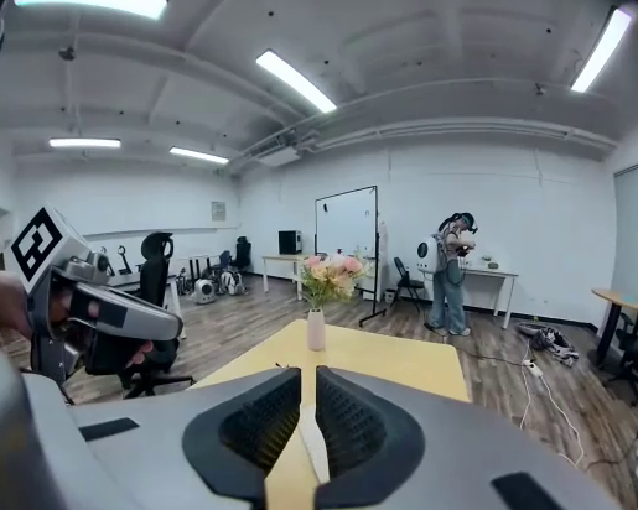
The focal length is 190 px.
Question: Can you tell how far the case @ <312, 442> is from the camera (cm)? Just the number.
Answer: 23.0

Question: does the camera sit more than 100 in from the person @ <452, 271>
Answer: No.

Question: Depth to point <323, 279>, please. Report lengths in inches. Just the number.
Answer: 18.9

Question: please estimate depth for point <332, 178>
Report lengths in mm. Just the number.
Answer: 3881

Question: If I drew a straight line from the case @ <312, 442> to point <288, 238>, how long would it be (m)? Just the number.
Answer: 3.801

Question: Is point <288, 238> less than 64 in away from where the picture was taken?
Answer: No.

